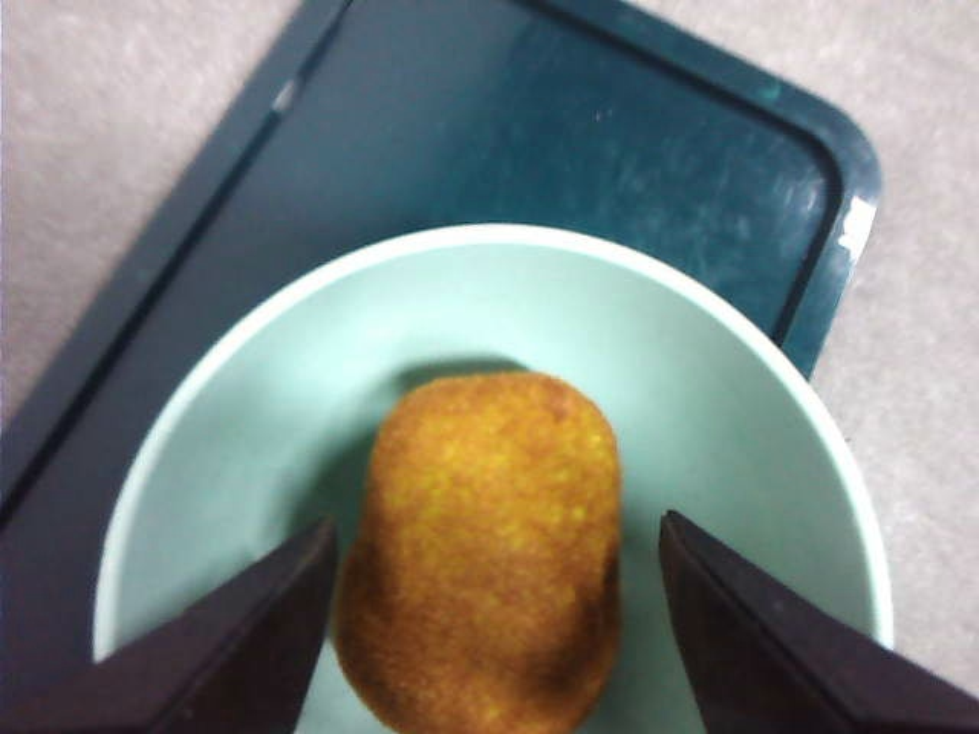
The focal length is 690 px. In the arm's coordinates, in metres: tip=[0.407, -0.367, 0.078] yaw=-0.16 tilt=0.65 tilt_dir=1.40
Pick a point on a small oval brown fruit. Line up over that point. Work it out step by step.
Small oval brown fruit: at (481, 551)
Going straight down, the gripper lands at: (506, 534)
Gap right in the image ≈ -0.005 m
Gap up in the image ≈ -0.003 m
Image right, in the arm's axes = (cos(yaw), sin(yaw)) = (cos(-0.16), sin(-0.16)) = (0.987, -0.159)
Image up, in the arm's axes = (-sin(yaw), cos(yaw)) = (0.159, 0.987)
Move = gap right × image right + gap up × image up = -0.005 × (0.987, -0.159) + (-0.003) × (0.159, 0.987) = (-0.005, -0.002) m
Target = tip + move = (0.407, -0.367) + (-0.005, -0.002) = (0.402, -0.369) m
Distance to move = √((-0.005)² + (-0.002)²) = 0.005 m
Lined up already (within 0.02 m)? 0.005 < 0.02, so yes
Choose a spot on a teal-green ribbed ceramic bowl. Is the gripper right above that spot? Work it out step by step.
Teal-green ribbed ceramic bowl: at (733, 399)
Going straight down, the gripper lands at: (506, 534)
Gap right in the image ≈ 0.042 m
Gap up in the image ≈ 0.024 m
Image right, in the arm's axes = (cos(yaw), sin(yaw)) = (cos(-0.16), sin(-0.16)) = (0.987, -0.159)
Image up, in the arm's axes = (-sin(yaw), cos(yaw)) = (0.159, 0.987)
Move = gap right × image right + gap up × image up = 0.042 × (0.987, -0.159) + 0.024 × (0.159, 0.987) = (0.045, 0.017) m
Target = tip + move = (0.407, -0.367) + (0.045, 0.017) = (0.452, -0.350) m
Distance to move = √(0.045² + 0.017²) = 0.048 m
Lined up (within 0.02 m)? 0.048 ≥ 0.02, so no
